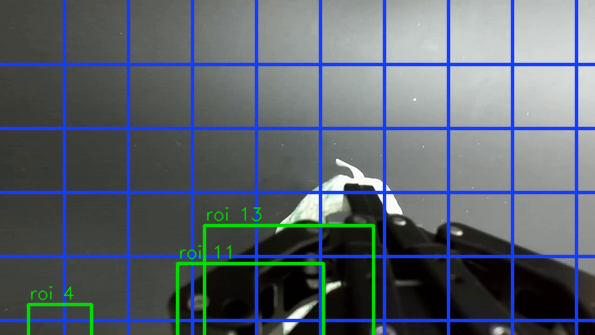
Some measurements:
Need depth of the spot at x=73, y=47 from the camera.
Approx. 0.399 m.
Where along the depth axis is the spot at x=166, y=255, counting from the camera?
Approx. 0.445 m.
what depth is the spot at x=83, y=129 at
Approx. 0.415 m.
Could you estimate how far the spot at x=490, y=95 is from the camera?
Approx. 0.421 m.
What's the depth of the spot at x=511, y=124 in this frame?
Approx. 0.427 m.
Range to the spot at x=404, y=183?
Approx. 0.436 m.
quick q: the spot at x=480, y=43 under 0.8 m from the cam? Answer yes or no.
Yes.
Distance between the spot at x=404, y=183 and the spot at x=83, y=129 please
Approx. 0.403 m.
